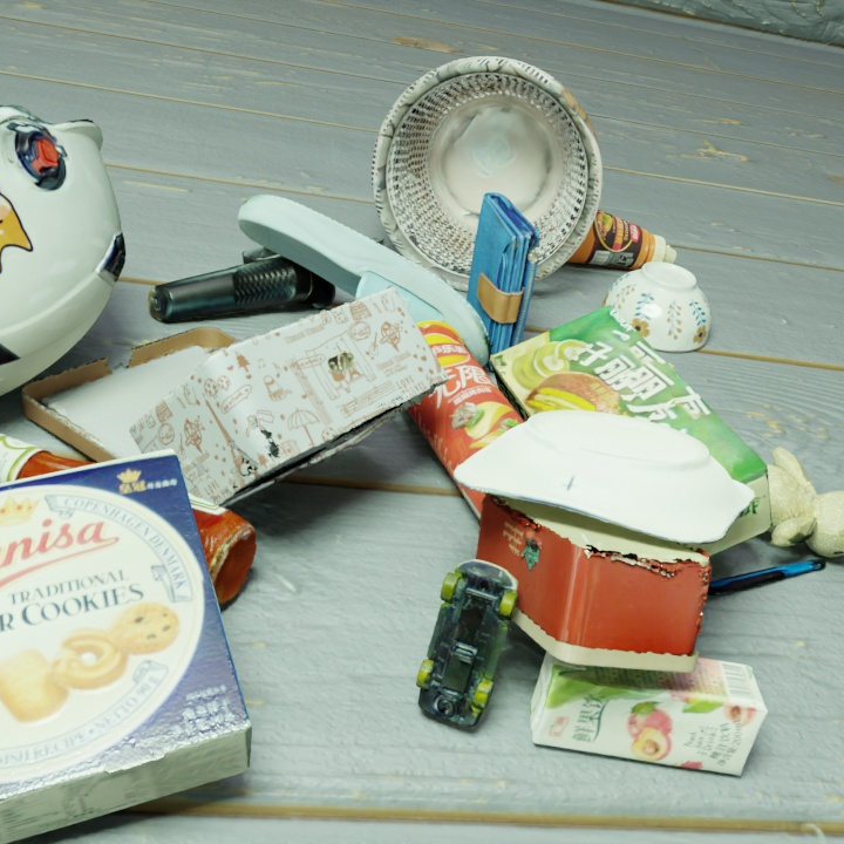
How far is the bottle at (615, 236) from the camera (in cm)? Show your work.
Edge pixels: (590, 227), (675, 261)
Physical size ≈ 10.3 cm
Apparent size = √((675 − 590)² + (261 − 227)²) = 92 px
Focal length ≈ 1080 px
Distance from the camera = focal length × physical size ÷ apparent size = 1080 × 10.3 ÷ 92 = 120.9 cm
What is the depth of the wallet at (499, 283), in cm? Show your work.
Edge pixels: (515, 206), (492, 354)
Physical size ≈ 13.4 cm
Apparent size = √((515 − 492)² + (354 − 206)²) = 150 px
Distance from the camera = focal length × physical size ÷ apparent size = 1080 × 13.4 ÷ 150 = 96.5 cm
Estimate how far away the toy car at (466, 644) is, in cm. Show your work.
Edge pixels: (488, 562), (444, 723)
Physical size ≈ 9.3 cm
Apparent size = √((488 − 444)² + (723 − 562)²) = 167 px
Distance from the camera = focal length × physical size ÷ apparent size = 1080 × 9.3 ÷ 167 = 60.1 cm
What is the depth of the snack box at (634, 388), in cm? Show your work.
Edge pixels: (541, 333), (755, 536)
Physical size ≈ 22.2 cm
Apparent size = √((755 − 541)² + (536 − 333)²) = 295 px
Distance from the camera = focal length × physical size ÷ apparent size = 1080 × 22.2 ÷ 295 = 81.3 cm
